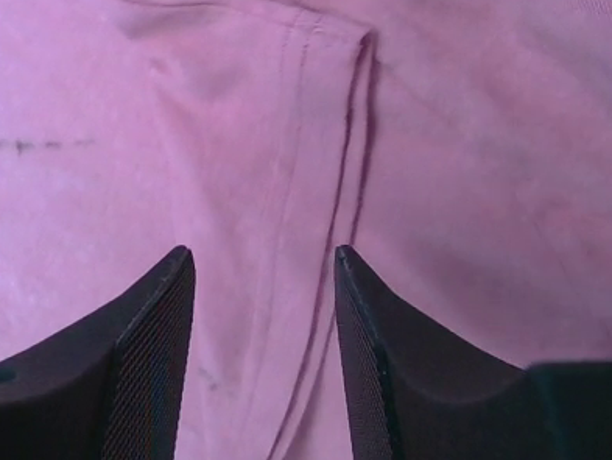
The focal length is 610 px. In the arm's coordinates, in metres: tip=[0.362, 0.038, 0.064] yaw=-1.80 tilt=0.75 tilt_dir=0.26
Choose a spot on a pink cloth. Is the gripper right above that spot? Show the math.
Pink cloth: at (349, 24)
Where the gripper would land: (324, 213)
Error right in the picture ≈ 0.009 m
Error up in the picture ≈ 0.057 m
Picture right, in the arm's axes = (cos(yaw), sin(yaw)) = (cos(-1.80), sin(-1.80)) = (-0.227, -0.974)
Picture up, in the arm's axes = (-sin(yaw), cos(yaw)) = (0.974, -0.227)
Move = error right × picture right + error up × picture up = 0.009 × (-0.227, -0.974) + 0.057 × (0.974, -0.227) = (0.053, -0.022) m
Target = tip + move = (0.362, 0.038) + (0.053, -0.022) = (0.415, 0.016) m
Length of the move = √(0.053² + (-0.022)²) = 0.057 m
Lined up (within 0.02 m)? 0.057 ≥ 0.02, so no
